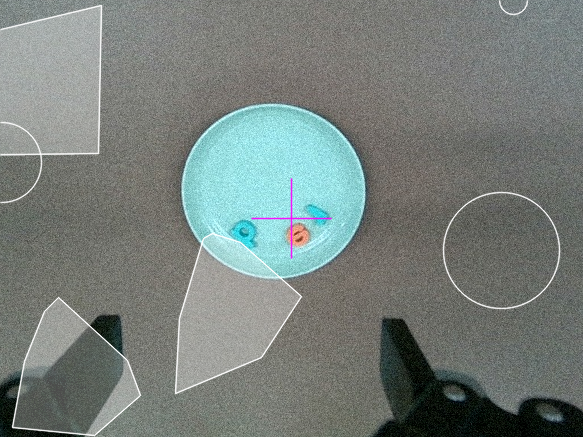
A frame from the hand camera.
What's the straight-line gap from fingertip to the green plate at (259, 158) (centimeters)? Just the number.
33.0
